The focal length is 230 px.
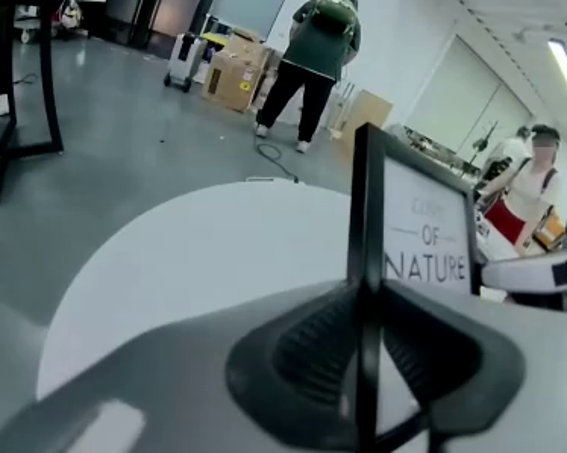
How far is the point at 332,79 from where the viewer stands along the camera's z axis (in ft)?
5.01

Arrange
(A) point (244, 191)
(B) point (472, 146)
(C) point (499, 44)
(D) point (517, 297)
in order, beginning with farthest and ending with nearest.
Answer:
(B) point (472, 146) → (C) point (499, 44) → (A) point (244, 191) → (D) point (517, 297)

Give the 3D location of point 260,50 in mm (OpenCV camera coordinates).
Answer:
(-389, -1847, 2100)

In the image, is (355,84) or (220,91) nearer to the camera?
(220,91)

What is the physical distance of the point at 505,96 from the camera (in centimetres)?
256.1

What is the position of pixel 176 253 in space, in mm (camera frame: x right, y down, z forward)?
(-96, 26, 216)

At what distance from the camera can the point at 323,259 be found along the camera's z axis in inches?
10.74

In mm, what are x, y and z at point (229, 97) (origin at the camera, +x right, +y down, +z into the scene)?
(-624, -1266, 2189)

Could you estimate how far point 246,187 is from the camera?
311 mm

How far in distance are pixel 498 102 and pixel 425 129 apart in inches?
74.11

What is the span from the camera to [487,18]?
1428 millimetres

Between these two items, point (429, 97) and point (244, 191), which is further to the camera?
point (429, 97)

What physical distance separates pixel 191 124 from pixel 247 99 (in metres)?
0.77

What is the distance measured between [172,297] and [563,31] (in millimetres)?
3531

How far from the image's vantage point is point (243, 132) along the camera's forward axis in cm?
198.6

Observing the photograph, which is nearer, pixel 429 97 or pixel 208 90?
pixel 208 90

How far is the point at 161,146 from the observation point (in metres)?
1.45

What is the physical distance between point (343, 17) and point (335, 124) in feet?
5.47

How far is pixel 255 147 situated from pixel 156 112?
0.85 m

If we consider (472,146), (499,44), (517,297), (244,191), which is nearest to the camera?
(517,297)

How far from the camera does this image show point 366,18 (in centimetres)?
197.8

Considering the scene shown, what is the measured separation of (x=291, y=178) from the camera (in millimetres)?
1692

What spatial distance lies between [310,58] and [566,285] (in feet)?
6.13
